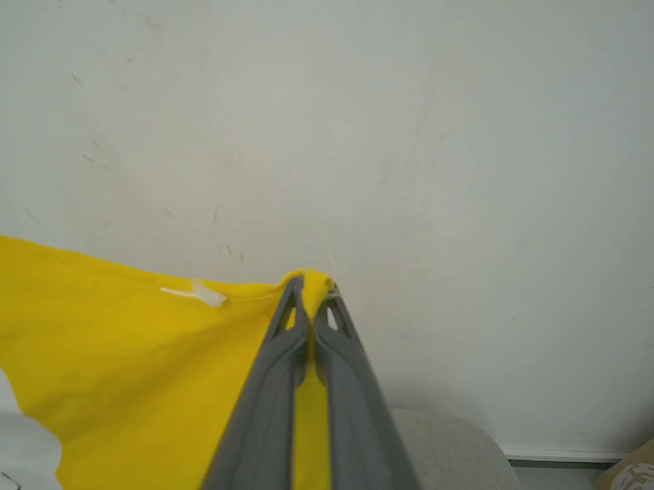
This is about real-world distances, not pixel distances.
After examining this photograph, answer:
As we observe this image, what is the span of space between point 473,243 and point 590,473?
2.252ft

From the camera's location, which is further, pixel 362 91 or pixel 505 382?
pixel 505 382

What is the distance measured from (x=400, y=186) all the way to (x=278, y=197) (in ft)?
0.51

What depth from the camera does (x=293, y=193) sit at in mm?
435

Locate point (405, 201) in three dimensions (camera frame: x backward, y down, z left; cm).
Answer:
(-43.9, -5.7, -10.1)

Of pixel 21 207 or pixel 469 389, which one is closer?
pixel 21 207

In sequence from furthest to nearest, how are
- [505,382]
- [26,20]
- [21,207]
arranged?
[505,382]
[21,207]
[26,20]

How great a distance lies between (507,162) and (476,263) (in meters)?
0.15

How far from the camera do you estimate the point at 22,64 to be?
35.3 centimetres

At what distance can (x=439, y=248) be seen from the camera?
1.557ft

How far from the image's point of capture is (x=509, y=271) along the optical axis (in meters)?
0.49

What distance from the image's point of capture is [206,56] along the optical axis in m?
0.35

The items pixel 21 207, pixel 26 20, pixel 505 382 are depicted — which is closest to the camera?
pixel 26 20

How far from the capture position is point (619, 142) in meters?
0.40

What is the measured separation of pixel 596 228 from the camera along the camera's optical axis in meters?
0.46

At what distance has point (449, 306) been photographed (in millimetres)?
527

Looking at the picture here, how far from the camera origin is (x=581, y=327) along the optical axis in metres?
0.55

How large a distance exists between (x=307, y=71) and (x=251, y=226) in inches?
8.16

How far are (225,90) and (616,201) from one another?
1.665 ft

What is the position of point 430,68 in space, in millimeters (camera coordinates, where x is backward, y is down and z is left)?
(-363, -190, -111)

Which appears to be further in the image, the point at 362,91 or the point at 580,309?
the point at 580,309

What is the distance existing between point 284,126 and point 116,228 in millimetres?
279

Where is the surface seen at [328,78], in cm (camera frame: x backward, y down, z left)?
(-36.8, -18.3, -0.1)
